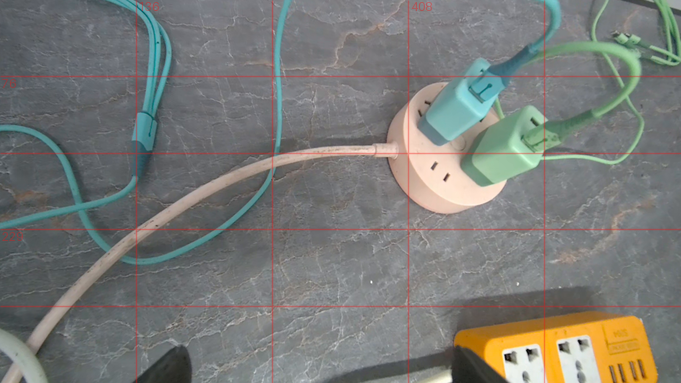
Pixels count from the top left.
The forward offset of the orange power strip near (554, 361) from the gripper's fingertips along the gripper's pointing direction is 7 cm.
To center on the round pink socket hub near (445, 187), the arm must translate right.
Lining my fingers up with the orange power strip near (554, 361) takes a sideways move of 17 cm right.
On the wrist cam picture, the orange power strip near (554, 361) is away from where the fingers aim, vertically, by 10 cm down.
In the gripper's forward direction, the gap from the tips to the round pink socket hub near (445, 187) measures 13 cm.
